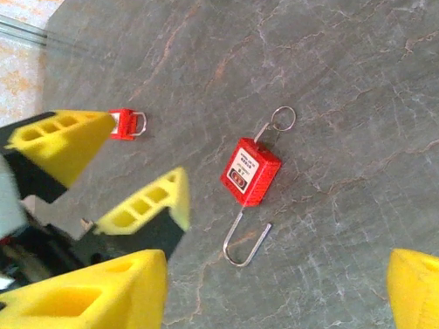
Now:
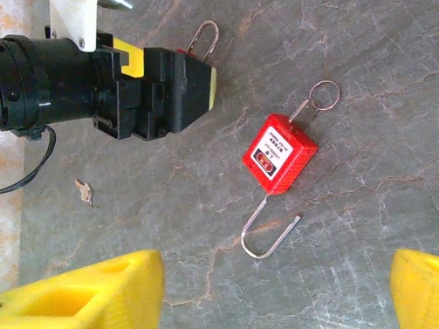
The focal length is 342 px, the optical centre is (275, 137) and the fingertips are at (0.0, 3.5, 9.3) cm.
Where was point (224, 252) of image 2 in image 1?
[211, 267]
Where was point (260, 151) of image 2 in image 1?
[234, 170]
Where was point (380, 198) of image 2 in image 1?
[333, 199]
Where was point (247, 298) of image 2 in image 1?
[232, 306]
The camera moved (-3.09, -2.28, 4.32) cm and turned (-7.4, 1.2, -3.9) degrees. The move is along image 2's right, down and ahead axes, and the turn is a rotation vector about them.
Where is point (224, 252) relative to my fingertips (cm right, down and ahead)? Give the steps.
In image 1: (211, 267)
Lens distortion: small
Without the rotation = (211, 267) rotated by (7.4, -1.2, 3.9) degrees = (199, 214)
Disparity in y = 214 - 252 = -38 px
Pixels from centre = 214 - 137 = 77 px
Depth = (focal length * move down - pixels from centre * move ahead) / disparity = (342 * (-2.28) - 77 * 4.32) / (-38) = (-779.76 - 332.64) / (-38) = -1112.4 / (-38) = 29.3 cm
Right of the camera = (x - centre x) * depth / focal length = (224 - 275) * 29.3 / 342 = -4.4 cm
Down from the camera = (y - centre y) * depth / focal length = (252 - 137) * 29.3 / 342 = 9.9 cm
From the fingertips = (right, down, depth) - fingertips = (-4.4, 9.9, 29.3) - (0.0, 3.5, 9.3) = (-4.4, 6.4, 20.0) cm
Is that point where the fingertips would close? no
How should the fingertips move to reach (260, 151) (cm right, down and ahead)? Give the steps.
In image 1: (234, 170)
Lens distortion: small
Without the rotation = (234, 170) rotated by (7.4, -1.2, 3.9) degrees = (226, 123)
Disparity in x = 226 - 260 = -34 px
Pixels from centre = 226 - 275 = -49 px
Depth = (focal length * move right - pixels from centre * move ahead) / disparity = (342 * (-3.09) - (-49) * 4.32) / (-34) = (-1056.78 - (-211.68)) / (-34) = -845.1 / (-34) = 24.9 cm
Right of the camera = (x - centre x) * depth / focal length = (260 - 275) * 24.9 / 342 = -1.1 cm
Down from the camera = (y - centre y) * depth / focal length = (151 - 137) * 24.9 / 342 = 1.0 cm
From the fingertips = (right, down, depth) - fingertips = (-1.1, 1.0, 24.9) - (0.0, 3.5, 9.3) = (-1.1, -2.5, 15.6) cm
Is that point where the fingertips would close? no
